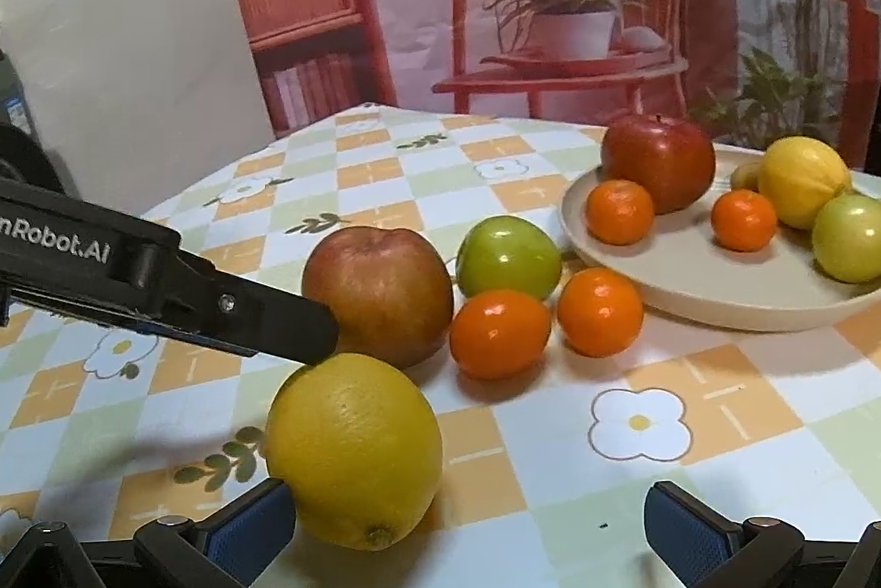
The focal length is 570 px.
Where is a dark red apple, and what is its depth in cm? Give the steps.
Location: (385, 284)
Endpoints: (304, 270), (453, 313)
Size in pixels = sqrt((453 - 304)^2 + (313 - 270)^2) = 155 px
Actual size: about 6.5 cm
Distance from the camera = focal length * actual size / size in pixels = 570 * 6.5 / 155 = 23.9 cm
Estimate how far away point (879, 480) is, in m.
0.164
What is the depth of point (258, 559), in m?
0.112
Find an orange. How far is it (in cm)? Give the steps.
Location: (601, 312)
Endpoints: (600, 268), (600, 357)
Size in pixels = 357 - 268 = 89 px
Actual size: about 3.7 cm
Distance from the camera = focal length * actual size / size in pixels = 570 * 3.7 / 89 = 23.7 cm
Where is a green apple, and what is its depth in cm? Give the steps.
Location: (504, 253)
Endpoints: (457, 255), (561, 259)
Size in pixels = sqrt((561 - 457)^2 + (259 - 255)^2) = 104 px
Actual size: about 4.7 cm
Distance from the camera = focal length * actual size / size in pixels = 570 * 4.7 / 104 = 25.8 cm
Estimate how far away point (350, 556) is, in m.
0.177
